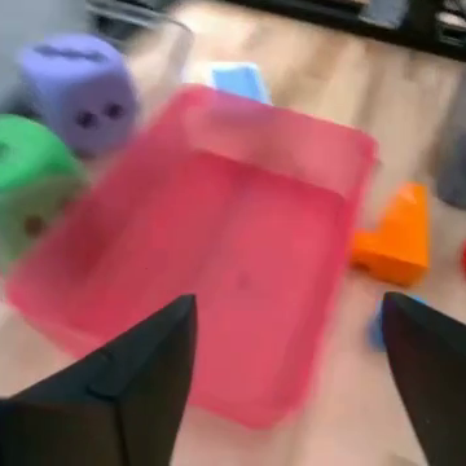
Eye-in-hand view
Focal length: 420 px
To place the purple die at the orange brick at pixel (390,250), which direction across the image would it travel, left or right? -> right
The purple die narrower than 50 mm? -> no
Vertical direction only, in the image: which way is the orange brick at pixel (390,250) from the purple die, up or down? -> down
